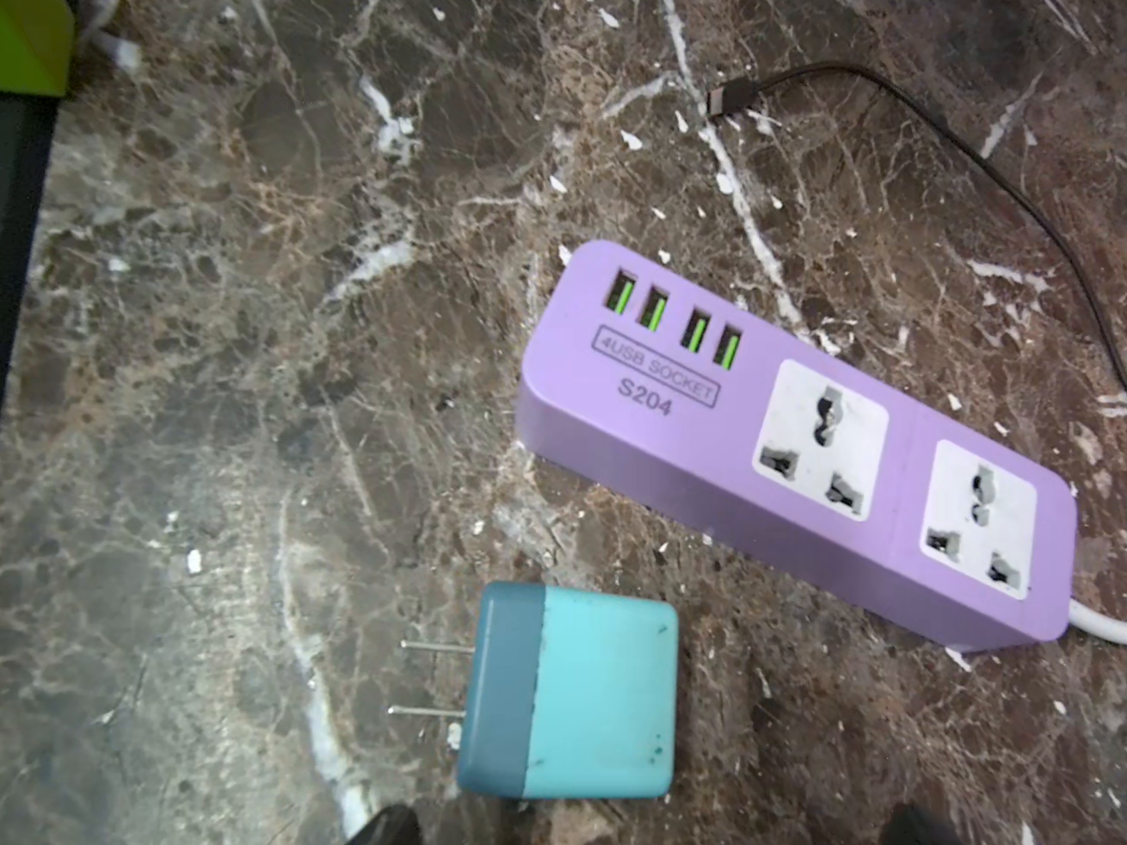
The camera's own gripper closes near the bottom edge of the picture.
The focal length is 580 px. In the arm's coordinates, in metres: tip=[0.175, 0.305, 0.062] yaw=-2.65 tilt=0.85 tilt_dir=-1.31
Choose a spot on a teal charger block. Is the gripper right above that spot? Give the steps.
Teal charger block: pixel (572, 700)
Where the gripper would land: (613, 809)
Offset right in the image ≈ -0.011 m
Offset up in the image ≈ 0.020 m
Image right, in the arm's axes = (cos(yaw), sin(yaw)) = (cos(-2.65), sin(-2.65)) = (-0.882, -0.472)
Image up, in the arm's axes = (-sin(yaw), cos(yaw)) = (0.472, -0.882)
Move = offset right * image right + offset up * image up = -0.011 * (-0.882, -0.472) + 0.020 * (0.472, -0.882) = (0.019, -0.012) m
Goal = tip + move = (0.175, 0.305) + (0.019, -0.012) = (0.194, 0.293) m
Length of the move = sqrt(0.019^2 + (-0.012)^2) = 0.022 m
Lined up (within 0.02 m)? 0.022 >= 0.02, so no
